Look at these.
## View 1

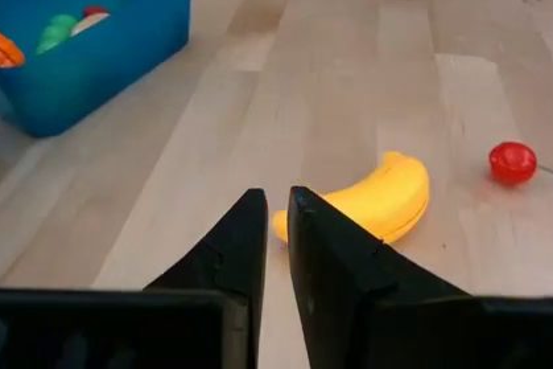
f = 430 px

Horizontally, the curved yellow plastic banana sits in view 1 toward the right.
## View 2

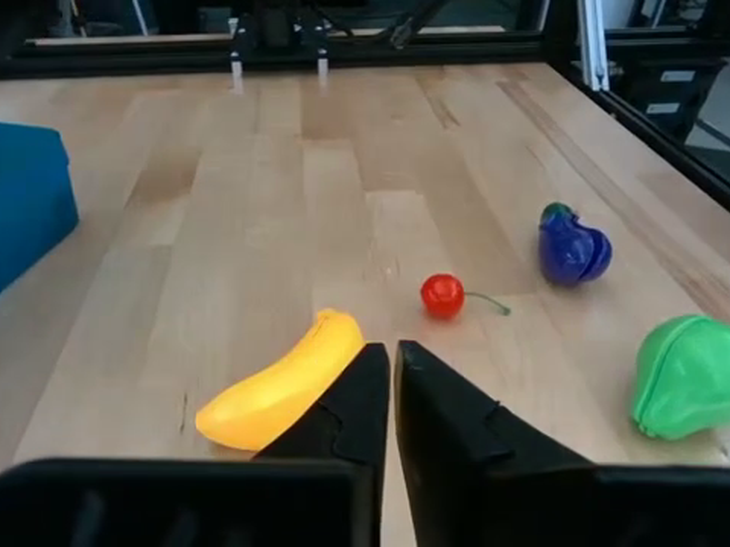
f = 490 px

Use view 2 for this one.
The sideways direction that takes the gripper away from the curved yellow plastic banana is right.
